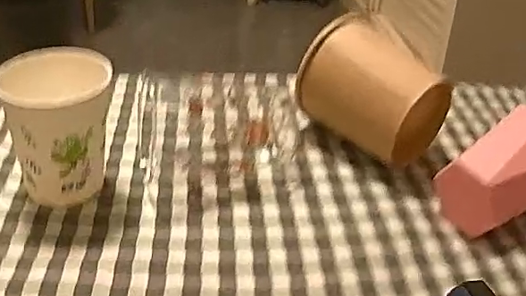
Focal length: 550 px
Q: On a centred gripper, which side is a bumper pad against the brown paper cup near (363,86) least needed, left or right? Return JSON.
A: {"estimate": "left"}
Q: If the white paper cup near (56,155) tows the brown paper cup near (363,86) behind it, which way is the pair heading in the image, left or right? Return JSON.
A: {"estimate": "left"}
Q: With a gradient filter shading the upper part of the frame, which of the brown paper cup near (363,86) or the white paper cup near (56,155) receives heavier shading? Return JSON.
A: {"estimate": "the brown paper cup"}
